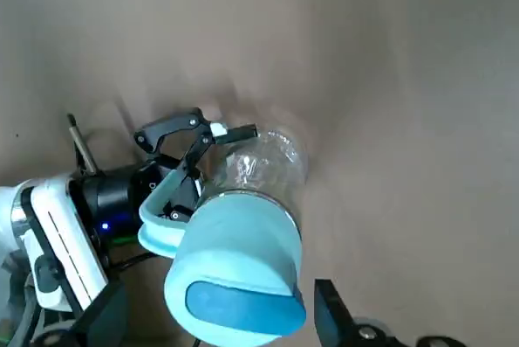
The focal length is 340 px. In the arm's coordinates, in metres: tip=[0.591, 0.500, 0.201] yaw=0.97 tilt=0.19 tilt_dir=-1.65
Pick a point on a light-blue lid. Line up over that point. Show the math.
Light-blue lid: pixel (235, 256)
Where the gripper would land: (222, 285)
Gap right in the picture ≈ 0.009 m
Gap up in the picture ≈ 0.021 m
Picture right, in the arm's axes = (cos(yaw), sin(yaw)) = (cos(0.97), sin(0.97)) = (0.565, 0.825)
Picture up, in the arm's axes = (-sin(yaw), cos(yaw)) = (-0.825, 0.565)
Move = gap right × picture right + gap up × picture up = 0.009 × (0.565, 0.825) + 0.021 × (-0.825, 0.565) = (-0.012, 0.019) m
Target = tip + move = (0.591, 0.500) + (-0.012, 0.019) = (0.579, 0.519) m
Length of the move = √((-0.012)² + 0.019²) = 0.022 m
Lined up already (within 0.02 m)? 0.022 ≥ 0.02, so no
